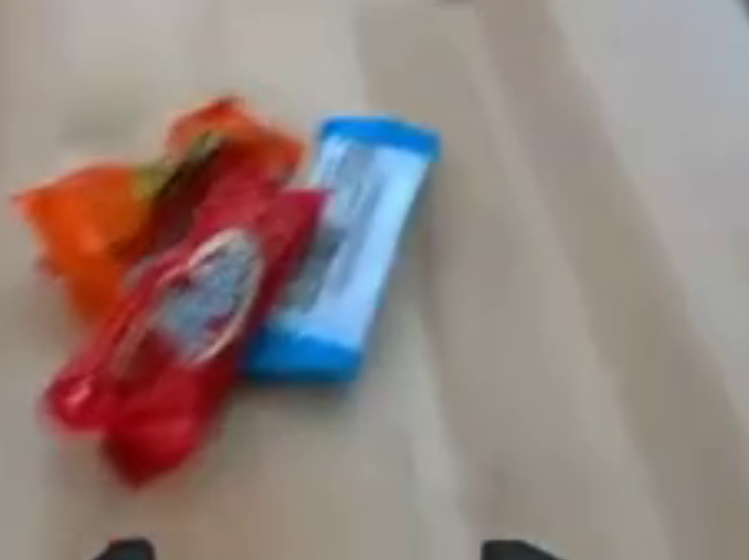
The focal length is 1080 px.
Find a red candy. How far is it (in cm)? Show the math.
Pixel: (137, 392)
Edge pixels: (144, 273), (242, 352)
Size in pixels = √((242 - 144)² + (352 - 273)²) = 126 px
True size ≈ 2.9 cm
Distance = focal length · true size / size in pixels = 1080 · 2.9 / 126 = 24.9 cm
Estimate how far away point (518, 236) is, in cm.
29.0
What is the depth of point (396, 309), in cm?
27.1
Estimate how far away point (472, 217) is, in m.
0.293
